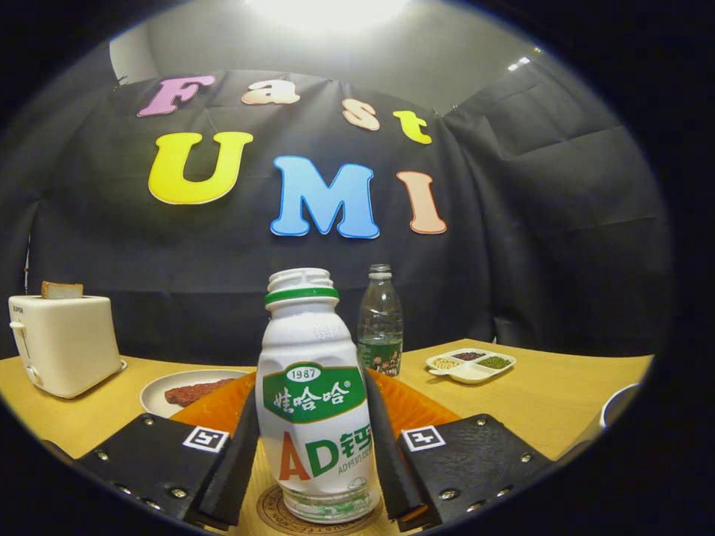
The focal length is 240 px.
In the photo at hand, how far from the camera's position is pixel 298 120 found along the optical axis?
0.71 metres

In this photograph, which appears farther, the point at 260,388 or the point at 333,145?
the point at 333,145

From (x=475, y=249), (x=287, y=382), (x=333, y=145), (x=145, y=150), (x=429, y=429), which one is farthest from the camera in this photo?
(x=475, y=249)

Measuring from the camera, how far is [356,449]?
8.1 cm

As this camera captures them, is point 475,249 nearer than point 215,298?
No

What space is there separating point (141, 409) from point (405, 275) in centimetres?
79.0

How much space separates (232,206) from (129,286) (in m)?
0.38

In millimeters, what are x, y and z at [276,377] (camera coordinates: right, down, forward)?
(-33, 54, 90)

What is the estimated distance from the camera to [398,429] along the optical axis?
0.249 feet

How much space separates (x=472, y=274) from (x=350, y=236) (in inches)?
21.61

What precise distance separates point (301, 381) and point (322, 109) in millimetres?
1036

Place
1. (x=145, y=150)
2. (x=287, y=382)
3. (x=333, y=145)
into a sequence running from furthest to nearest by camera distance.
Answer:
(x=333, y=145), (x=145, y=150), (x=287, y=382)

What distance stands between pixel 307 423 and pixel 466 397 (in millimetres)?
337

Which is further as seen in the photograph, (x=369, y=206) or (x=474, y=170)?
(x=474, y=170)

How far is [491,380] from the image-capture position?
347mm

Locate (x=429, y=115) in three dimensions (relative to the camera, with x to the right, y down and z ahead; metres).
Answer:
(0.440, -0.962, 1.057)

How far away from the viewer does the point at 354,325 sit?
69.1cm

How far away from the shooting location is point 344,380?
0.313 ft

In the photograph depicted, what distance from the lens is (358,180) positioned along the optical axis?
777 mm

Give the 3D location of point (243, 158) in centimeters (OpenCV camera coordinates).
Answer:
(-32.8, -38.6, 60.9)

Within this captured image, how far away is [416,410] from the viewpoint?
0.291 ft

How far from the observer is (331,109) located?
0.79 metres

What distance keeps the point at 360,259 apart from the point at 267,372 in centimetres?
64.7
